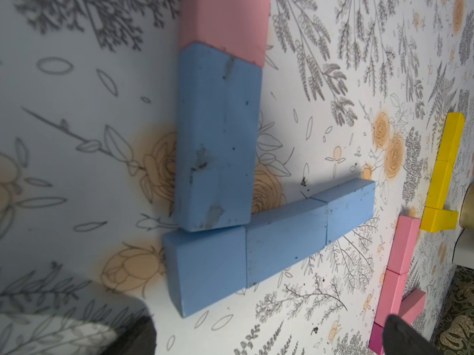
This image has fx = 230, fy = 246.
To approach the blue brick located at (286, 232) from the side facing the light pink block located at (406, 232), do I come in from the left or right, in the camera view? right
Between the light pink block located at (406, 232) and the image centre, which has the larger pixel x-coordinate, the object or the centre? the object
